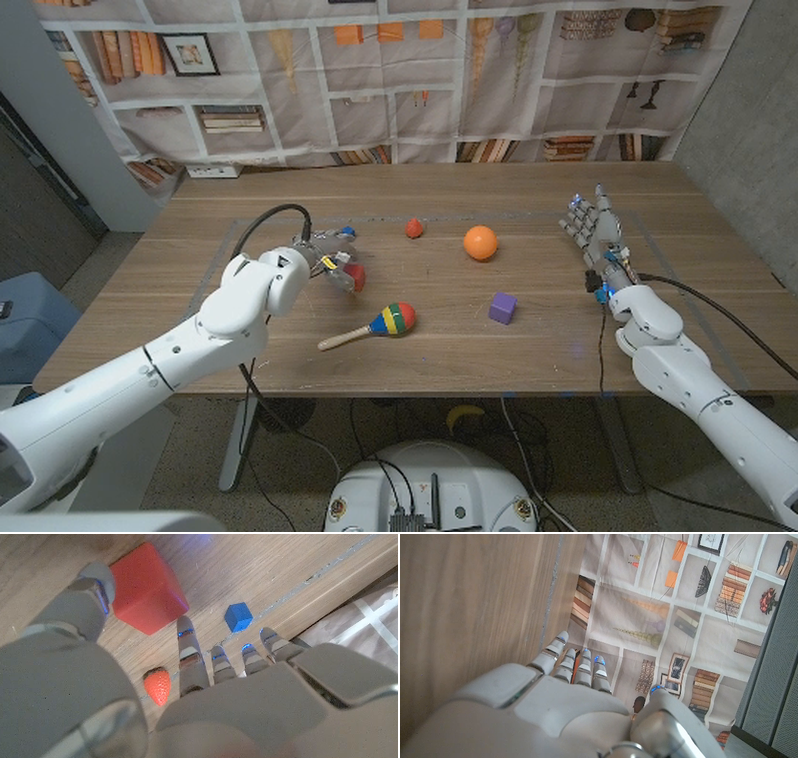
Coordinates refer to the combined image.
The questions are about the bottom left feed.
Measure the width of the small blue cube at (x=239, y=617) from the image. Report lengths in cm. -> About 3.4 centimetres.
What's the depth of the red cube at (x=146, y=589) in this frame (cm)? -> About 14.0 centimetres.
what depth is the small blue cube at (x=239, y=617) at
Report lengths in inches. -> About 10.8 inches.
